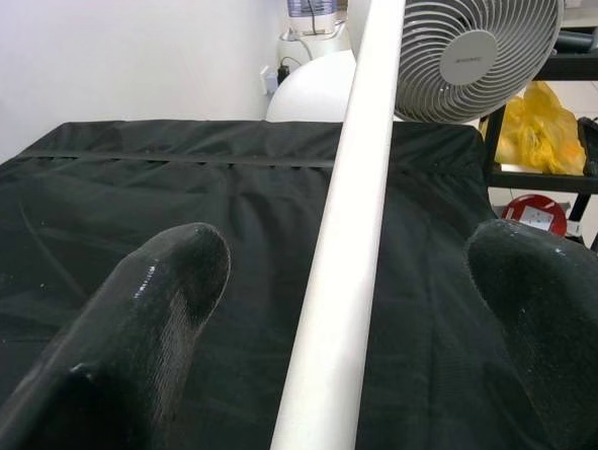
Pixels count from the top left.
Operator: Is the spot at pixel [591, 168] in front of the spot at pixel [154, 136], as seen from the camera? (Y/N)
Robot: N
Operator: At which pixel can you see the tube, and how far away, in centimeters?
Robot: [342, 229], 23.4 cm
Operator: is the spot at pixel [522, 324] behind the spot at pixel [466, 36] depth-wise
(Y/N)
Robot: N
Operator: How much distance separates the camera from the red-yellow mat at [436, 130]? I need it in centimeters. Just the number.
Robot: not visible
